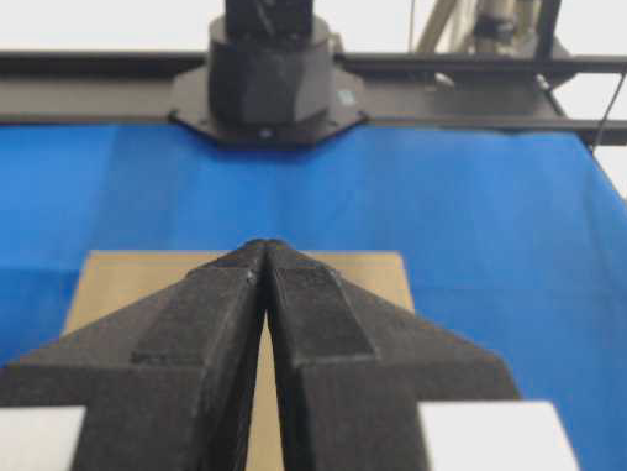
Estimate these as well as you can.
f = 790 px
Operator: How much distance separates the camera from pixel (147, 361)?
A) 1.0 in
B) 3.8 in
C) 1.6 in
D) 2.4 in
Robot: B) 3.8 in
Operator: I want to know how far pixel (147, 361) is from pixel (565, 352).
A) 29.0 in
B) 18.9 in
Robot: B) 18.9 in
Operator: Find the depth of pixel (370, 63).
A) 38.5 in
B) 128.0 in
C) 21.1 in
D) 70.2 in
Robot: A) 38.5 in
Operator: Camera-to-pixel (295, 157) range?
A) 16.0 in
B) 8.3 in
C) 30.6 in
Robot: C) 30.6 in
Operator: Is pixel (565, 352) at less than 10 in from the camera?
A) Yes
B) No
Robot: B) No
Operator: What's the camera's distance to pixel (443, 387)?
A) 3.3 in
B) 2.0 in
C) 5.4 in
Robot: A) 3.3 in
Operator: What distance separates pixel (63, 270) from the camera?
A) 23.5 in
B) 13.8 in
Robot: A) 23.5 in
